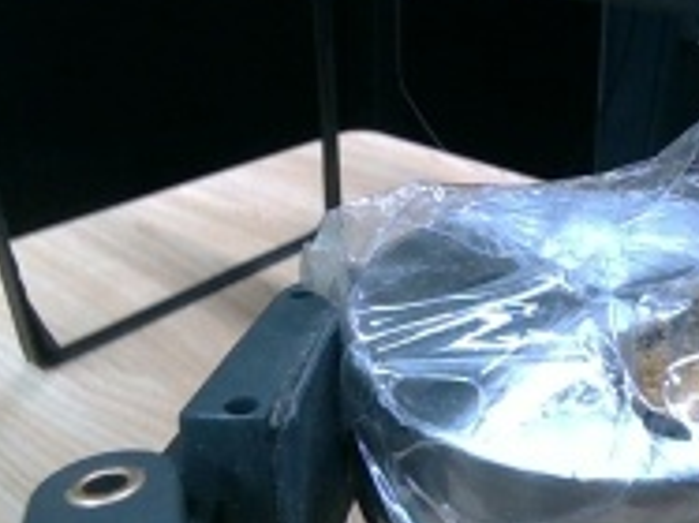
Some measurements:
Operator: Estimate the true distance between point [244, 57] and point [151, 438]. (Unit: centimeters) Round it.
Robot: 121
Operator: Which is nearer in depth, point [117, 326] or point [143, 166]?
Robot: point [117, 326]
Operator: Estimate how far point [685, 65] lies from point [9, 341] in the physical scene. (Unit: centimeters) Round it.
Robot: 137
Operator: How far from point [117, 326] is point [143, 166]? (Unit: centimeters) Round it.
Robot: 103
